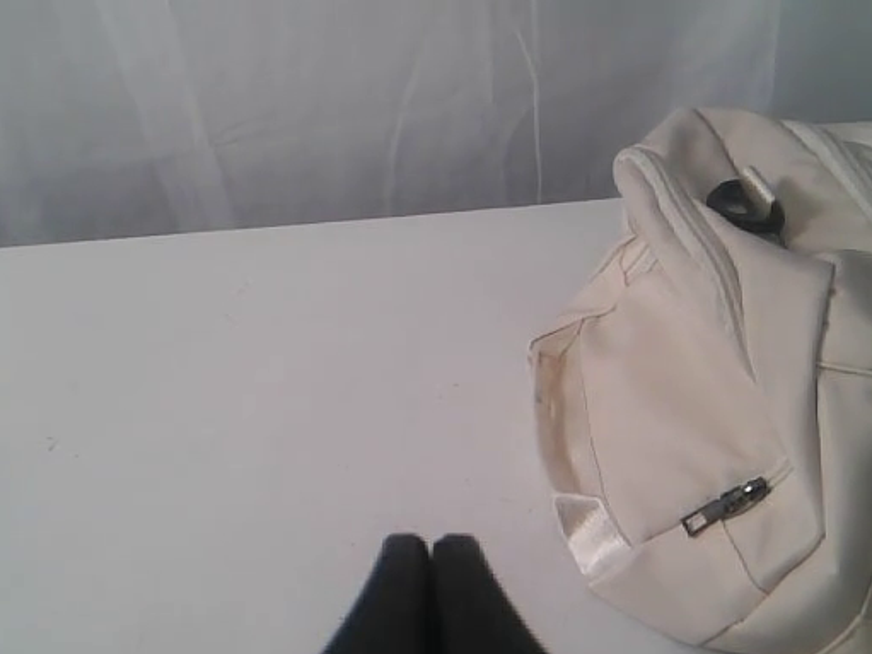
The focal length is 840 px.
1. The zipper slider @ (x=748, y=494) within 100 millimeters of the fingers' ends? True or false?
false
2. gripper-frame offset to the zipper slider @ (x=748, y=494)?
right 144 millimeters, then down 109 millimeters, then forward 229 millimeters
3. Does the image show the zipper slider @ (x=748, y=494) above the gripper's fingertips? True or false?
true
